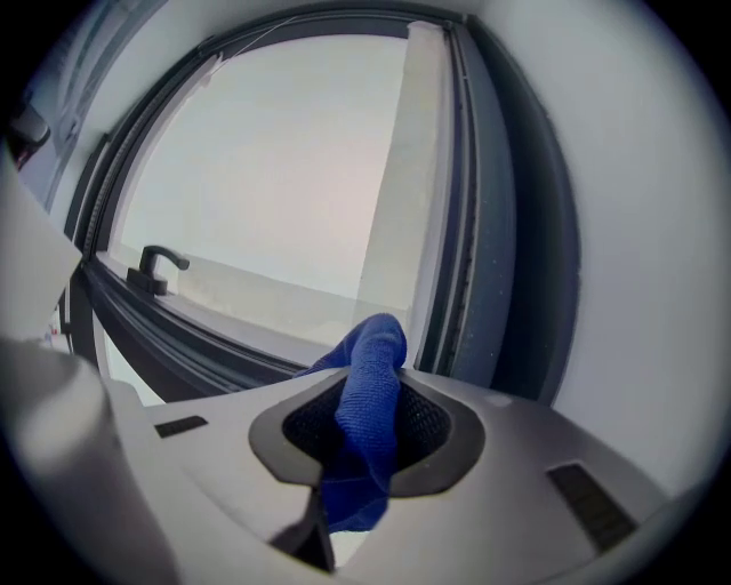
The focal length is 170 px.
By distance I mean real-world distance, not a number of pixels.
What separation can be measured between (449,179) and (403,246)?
0.077 meters

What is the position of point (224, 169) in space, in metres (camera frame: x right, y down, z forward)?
(-0.212, -0.173, 0.178)

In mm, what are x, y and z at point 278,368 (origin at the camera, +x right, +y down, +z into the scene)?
(-68, 61, 114)

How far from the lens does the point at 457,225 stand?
119mm

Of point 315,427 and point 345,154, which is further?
point 345,154

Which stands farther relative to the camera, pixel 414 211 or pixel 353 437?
pixel 414 211

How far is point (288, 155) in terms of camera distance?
0.179m

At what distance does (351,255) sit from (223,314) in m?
0.171

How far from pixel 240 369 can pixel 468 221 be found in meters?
0.198

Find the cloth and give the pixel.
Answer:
(369, 394)

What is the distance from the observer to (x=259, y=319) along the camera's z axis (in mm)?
171

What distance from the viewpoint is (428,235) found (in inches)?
6.39

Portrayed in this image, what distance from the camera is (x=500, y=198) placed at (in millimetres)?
87

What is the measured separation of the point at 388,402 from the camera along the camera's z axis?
0.246 feet

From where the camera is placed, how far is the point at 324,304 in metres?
0.173

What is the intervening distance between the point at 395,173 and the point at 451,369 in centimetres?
20.1

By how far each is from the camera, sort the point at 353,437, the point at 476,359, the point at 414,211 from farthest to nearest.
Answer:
1. the point at 414,211
2. the point at 476,359
3. the point at 353,437

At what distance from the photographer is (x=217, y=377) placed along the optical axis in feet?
0.315
